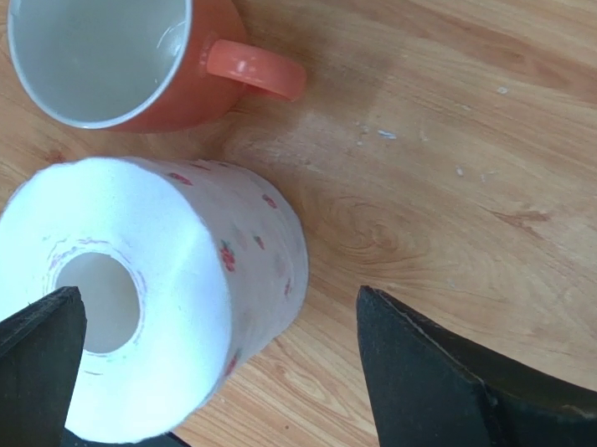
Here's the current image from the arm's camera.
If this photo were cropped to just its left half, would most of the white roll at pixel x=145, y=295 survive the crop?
yes
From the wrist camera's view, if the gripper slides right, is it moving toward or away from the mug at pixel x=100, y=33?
away from
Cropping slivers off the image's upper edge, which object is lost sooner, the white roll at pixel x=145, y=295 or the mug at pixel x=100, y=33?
the mug
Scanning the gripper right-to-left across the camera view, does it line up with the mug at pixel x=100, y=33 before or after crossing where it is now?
after
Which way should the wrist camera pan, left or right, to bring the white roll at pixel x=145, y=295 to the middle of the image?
left
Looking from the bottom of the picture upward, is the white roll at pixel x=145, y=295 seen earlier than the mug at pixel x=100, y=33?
yes
